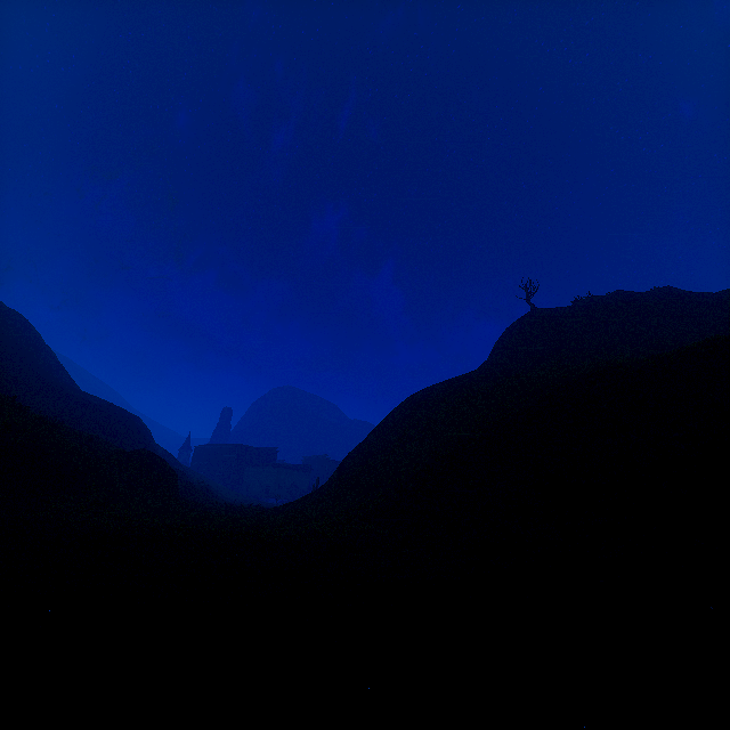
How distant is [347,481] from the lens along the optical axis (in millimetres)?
24031

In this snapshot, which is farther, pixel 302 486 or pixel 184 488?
pixel 302 486

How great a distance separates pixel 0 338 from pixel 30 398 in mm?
12716

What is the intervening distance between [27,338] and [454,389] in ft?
173

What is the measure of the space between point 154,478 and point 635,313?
39.2 m

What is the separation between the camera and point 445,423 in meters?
21.7

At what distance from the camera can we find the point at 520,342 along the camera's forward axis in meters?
33.7

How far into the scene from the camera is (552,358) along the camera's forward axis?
27.3 m

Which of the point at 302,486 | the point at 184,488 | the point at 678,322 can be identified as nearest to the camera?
the point at 678,322

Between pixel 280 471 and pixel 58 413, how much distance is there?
4465 centimetres

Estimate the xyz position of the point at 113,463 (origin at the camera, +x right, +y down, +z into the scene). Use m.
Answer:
(-15.12, 5.93, 21.94)

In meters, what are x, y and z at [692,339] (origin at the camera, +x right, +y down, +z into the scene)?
(21.72, -1.70, 24.17)

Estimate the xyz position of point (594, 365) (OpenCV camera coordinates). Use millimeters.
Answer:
(11984, 30, 19031)

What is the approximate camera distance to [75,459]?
17.1m

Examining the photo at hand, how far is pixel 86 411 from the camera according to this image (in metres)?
39.7

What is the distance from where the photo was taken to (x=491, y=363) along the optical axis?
1291 inches

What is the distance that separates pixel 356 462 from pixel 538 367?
14.0 meters

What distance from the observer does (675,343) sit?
23.4m

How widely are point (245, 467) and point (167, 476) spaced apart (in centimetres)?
5863

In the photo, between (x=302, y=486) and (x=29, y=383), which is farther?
(x=302, y=486)

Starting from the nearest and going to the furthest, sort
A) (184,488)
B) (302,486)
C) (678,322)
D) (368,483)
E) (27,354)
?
(368,483) → (678,322) → (184,488) → (27,354) → (302,486)

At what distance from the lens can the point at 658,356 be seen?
14.2 m

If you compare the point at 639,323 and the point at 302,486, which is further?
the point at 302,486
